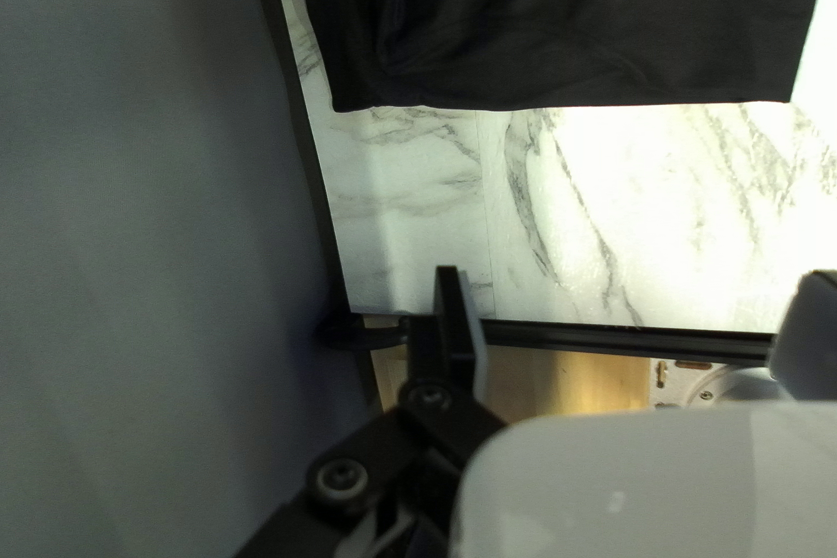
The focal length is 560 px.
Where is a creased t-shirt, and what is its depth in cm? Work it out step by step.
Position in the image: (487, 55)
Endpoints: (322, 56), (800, 56)
Apparent span = 800 − 322 = 478 px
Actual span ≈ 34.0 cm
Depth = focal length × actual span / apparent span = 560 × 34.0 / 478 = 39.8 cm
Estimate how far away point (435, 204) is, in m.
0.505
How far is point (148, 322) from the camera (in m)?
0.393
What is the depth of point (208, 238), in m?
0.439
